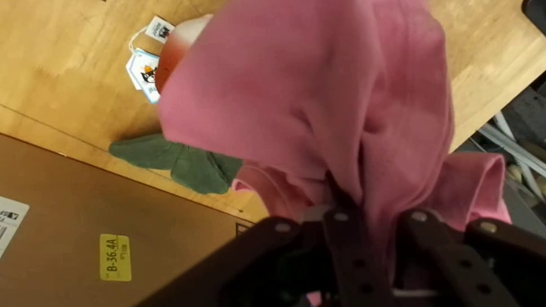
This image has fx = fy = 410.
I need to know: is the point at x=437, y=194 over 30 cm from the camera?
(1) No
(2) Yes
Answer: 1
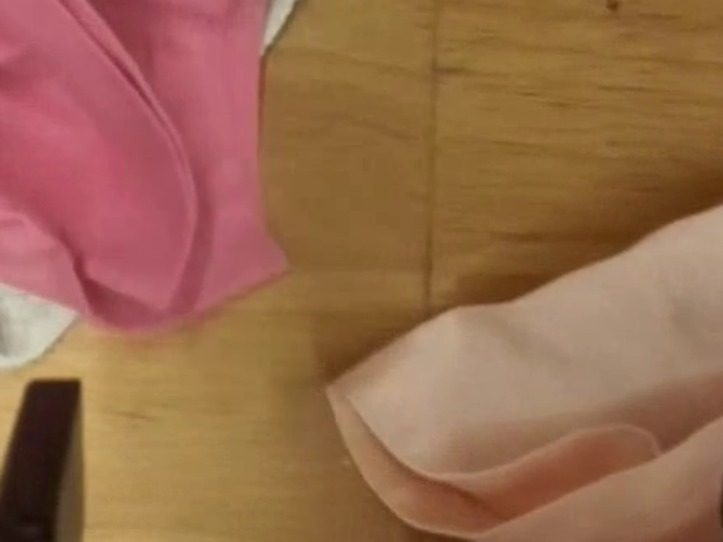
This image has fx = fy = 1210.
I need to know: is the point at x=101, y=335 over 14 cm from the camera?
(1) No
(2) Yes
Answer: 2
